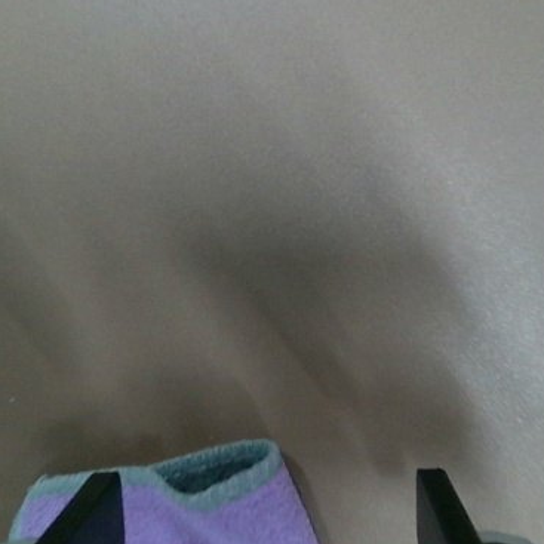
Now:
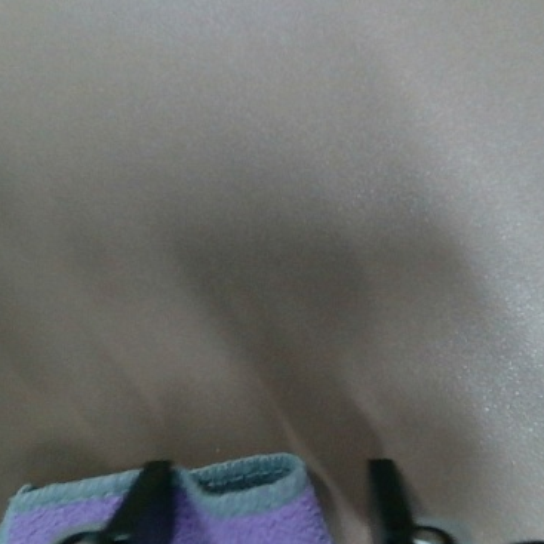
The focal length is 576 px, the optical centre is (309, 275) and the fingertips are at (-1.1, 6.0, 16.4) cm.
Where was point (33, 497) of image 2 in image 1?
[42, 486]
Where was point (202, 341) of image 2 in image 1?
[206, 334]
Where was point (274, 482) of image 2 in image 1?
[251, 467]
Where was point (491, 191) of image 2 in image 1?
[463, 198]
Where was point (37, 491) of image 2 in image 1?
[47, 481]
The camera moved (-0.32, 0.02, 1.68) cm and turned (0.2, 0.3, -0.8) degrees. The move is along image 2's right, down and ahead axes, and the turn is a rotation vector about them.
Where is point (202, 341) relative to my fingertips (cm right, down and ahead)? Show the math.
Same point in image 1: (206, 334)
Lens distortion: small
Without the rotation = (206, 334) rotated by (-0.2, -0.3, 0.8) degrees = (202, 335)
Parallax in y = 335 - 341 = -6 px, too small to triangulate
Estimated depth ≈ 15.4 cm
Right of the camera = (x - centre x) × depth / focal length = (202 - 309) × 15.4 / 576 = -2.9 cm
Down from the camera = (y - centre y) × depth / focal length = (341 - 275) × 15.4 / 576 = 1.8 cm
From the fingertips = (right, down, depth) - fingertips = (-2.9, 1.8, 15.4) - (-1.1, 6.0, 16.4) = (-1.8, -4.2, -1.0) cm
Would closing now pinch that exact spot? no
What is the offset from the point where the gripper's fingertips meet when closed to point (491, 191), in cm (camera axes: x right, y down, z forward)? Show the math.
Same point in image 1: (463, 198)
Lens distortion: small
Without the rotation = (463, 198) rotated by (-0.2, -0.3, 0.8) degrees = (461, 202)
Parallax in x = 461 - 491 = -30 px
Pixels from centre = 461 - 309 = 152 px
Depth = (focal length × move right - pixels from centre × move ahead) / parallax = (576 × (-0.32) - 152 × 1.68) / (-30) = (-184.32 - 255.36) / (-30) = -439.68 / (-30) = 14.7 cm
Right of the camera = (x - centre x) × depth / focal length = (491 - 309) × 14.7 / 576 = 4.6 cm
Down from the camera = (y - centre y) × depth / focal length = (191 - 275) × 14.7 / 576 = -2.1 cm
From the fingertips = (right, down, depth) - fingertips = (4.6, -2.1, 14.7) - (-1.1, 6.0, 16.4) = (5.7, -8.1, -1.7) cm
Would closing now pinch that exact spot? no
